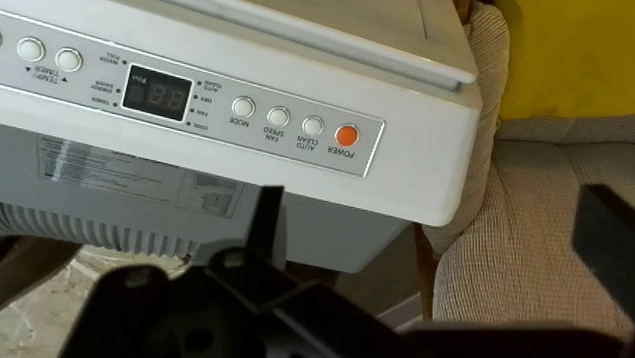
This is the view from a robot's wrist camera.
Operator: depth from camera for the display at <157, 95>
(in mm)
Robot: Close to 366 mm.
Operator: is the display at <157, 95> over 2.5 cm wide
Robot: yes
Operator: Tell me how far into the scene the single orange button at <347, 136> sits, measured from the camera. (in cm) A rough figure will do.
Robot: Looks like 40 cm.
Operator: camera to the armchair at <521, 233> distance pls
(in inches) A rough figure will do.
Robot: Its depth is about 31 in.
